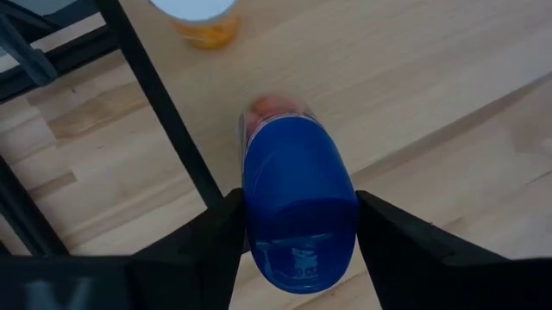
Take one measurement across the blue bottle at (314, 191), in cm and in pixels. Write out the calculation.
Physical size: about 3.8 cm
Endpoints: (244, 198), (353, 188)
Size in the image = sqrt((353 - 244)^2 + (198 - 188)^2) = 109 px
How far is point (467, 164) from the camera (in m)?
0.376
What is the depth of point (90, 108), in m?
0.310
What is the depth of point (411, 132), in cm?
20.2
